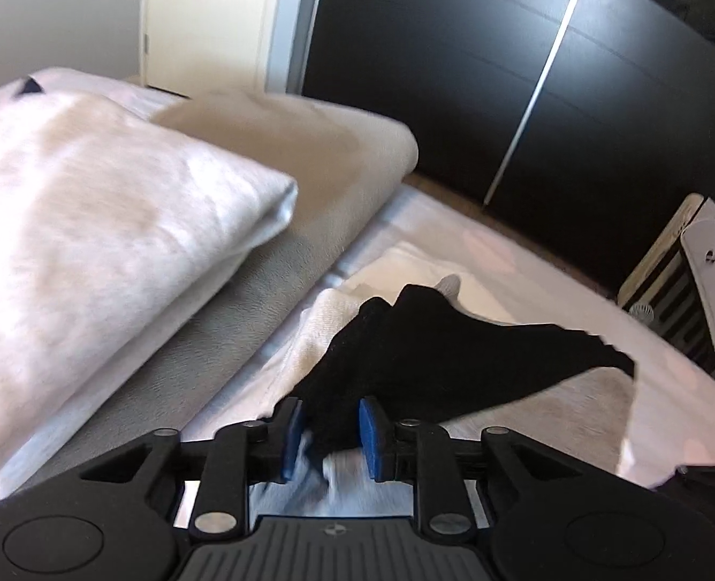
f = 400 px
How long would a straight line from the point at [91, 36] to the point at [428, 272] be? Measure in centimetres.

Just about 208.3 cm.

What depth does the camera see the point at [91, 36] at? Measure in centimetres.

The point at [91, 36] sits about 133.6 cm away.

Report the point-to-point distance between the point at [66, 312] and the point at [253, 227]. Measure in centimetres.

About 13.3 cm apart.

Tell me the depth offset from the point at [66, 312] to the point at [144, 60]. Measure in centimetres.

Just about 145.6 cm.

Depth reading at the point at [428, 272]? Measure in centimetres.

It's 34.4 cm away.

